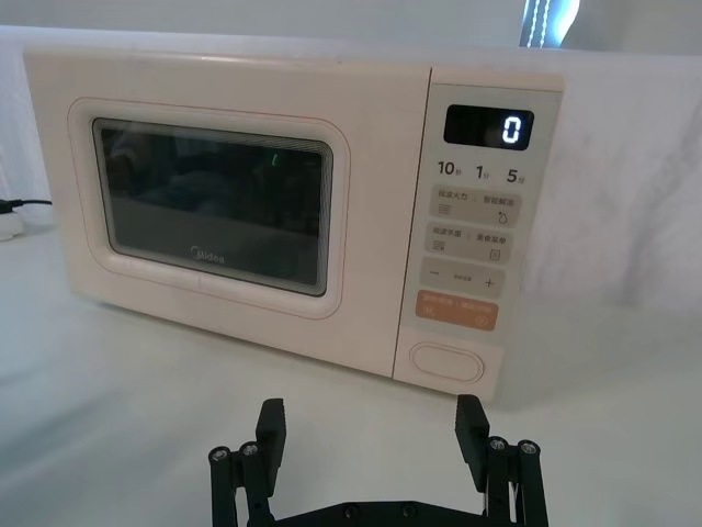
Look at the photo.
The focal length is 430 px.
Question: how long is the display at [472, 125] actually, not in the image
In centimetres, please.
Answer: 5.1

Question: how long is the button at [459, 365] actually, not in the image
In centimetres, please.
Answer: 5.5

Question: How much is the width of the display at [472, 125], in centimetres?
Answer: 2.3

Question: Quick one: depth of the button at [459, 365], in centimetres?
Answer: 33.3

